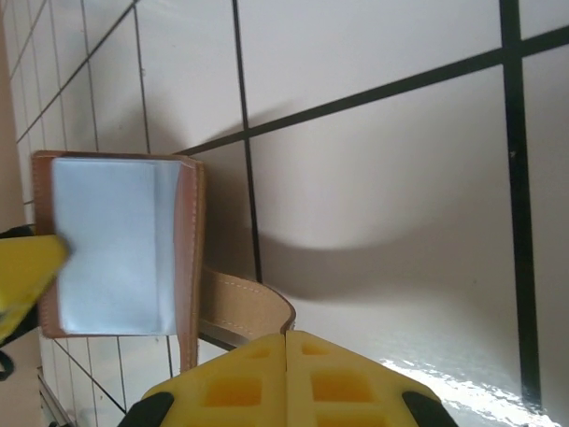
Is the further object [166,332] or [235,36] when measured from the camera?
[166,332]

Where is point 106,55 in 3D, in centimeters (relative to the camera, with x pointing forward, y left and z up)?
(26.7, 13.1, 11.6)

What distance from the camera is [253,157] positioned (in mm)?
155

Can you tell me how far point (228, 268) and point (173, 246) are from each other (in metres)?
0.033

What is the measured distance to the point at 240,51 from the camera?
155mm

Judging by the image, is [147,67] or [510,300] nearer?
[510,300]

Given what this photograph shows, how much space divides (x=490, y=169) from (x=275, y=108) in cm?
8.1

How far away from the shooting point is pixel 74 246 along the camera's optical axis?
0.622 feet

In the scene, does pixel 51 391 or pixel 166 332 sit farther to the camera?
pixel 51 391

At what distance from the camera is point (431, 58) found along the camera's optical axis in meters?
0.098

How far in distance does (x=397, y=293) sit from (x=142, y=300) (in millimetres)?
138

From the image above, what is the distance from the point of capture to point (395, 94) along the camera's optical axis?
106 mm

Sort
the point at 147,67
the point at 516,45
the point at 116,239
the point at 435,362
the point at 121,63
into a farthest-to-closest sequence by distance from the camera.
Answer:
the point at 121,63 > the point at 147,67 > the point at 116,239 > the point at 435,362 > the point at 516,45

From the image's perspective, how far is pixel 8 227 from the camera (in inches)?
24.34

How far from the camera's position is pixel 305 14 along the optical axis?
0.127 metres

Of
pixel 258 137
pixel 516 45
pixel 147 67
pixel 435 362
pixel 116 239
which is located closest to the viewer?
pixel 516 45

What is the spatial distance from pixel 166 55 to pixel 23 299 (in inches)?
5.71

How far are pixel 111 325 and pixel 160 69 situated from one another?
144 mm

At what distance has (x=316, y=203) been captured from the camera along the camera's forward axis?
13.2 cm

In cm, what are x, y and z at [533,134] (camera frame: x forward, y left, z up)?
(8.3, -5.6, 1.8)

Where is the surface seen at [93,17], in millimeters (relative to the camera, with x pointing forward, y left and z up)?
(279, 146, 151)

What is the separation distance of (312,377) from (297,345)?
1.3 centimetres

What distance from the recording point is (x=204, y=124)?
0.180 metres
